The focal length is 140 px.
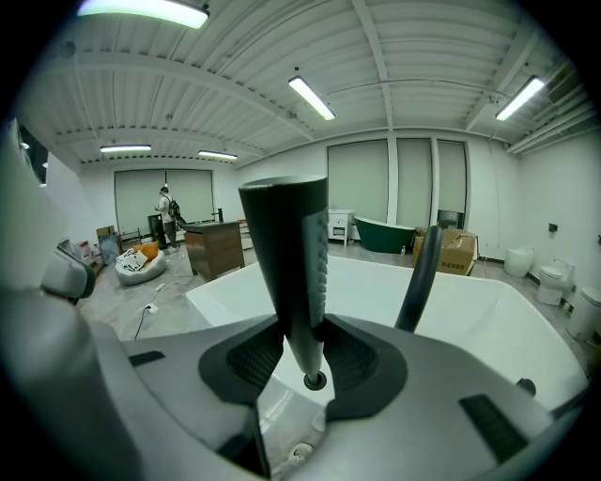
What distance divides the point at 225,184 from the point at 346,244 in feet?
16.37

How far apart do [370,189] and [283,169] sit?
2784 millimetres

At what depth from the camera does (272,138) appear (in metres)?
3.44

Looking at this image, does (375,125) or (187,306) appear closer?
(187,306)

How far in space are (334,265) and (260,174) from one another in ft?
16.85

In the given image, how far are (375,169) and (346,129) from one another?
122.7 centimetres

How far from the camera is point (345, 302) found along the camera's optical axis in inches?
22.34

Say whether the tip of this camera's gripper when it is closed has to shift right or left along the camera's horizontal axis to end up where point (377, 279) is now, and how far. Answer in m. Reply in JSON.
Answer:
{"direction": "right", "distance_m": 0.401}

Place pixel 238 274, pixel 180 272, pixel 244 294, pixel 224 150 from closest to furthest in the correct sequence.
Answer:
pixel 244 294
pixel 238 274
pixel 180 272
pixel 224 150

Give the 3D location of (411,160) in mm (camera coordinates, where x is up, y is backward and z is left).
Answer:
(1889, -2492, -2492)

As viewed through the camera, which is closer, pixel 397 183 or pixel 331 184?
pixel 397 183

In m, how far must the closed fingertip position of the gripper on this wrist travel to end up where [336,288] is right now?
0.60

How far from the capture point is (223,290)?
526 mm

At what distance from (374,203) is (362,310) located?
10.988 ft

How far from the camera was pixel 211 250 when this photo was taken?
1379 millimetres

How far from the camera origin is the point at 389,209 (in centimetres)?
299.7

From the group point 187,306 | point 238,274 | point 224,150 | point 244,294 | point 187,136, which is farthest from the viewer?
point 224,150

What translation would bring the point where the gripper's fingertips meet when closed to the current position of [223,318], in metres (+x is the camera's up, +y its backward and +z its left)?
(-0.187, -0.273, 0.243)

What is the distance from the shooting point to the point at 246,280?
0.62 m

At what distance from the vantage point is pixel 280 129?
2.96m

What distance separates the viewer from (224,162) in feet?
15.52

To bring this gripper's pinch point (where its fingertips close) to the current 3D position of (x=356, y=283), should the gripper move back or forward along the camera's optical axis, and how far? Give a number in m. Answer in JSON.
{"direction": "forward", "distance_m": 0.576}

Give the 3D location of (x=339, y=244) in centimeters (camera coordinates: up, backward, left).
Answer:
(-5.0, -337.1, -89.2)

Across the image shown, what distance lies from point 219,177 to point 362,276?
5.95 metres

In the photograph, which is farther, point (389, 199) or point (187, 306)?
point (389, 199)

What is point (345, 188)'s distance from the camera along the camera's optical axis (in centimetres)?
353.5

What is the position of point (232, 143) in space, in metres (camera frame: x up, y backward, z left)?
(2.824, -3.294, 1.995)
